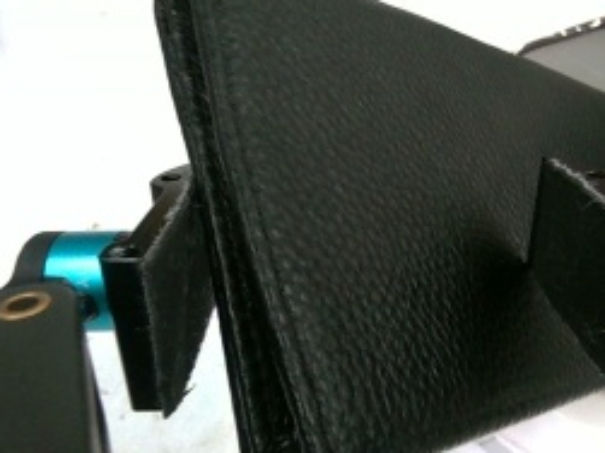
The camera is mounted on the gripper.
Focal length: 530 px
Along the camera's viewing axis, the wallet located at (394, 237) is 9.3cm out.
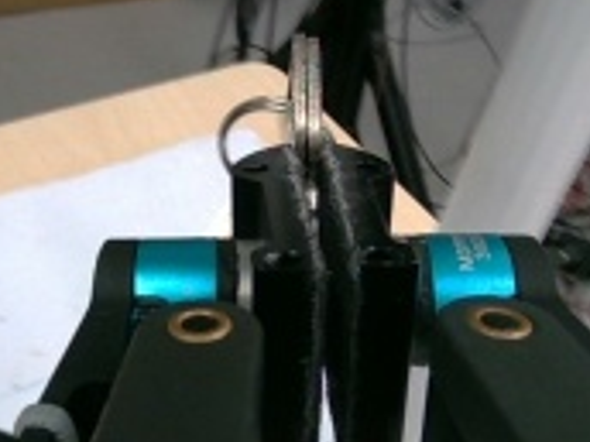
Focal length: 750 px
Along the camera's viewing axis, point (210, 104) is 53.3cm out.
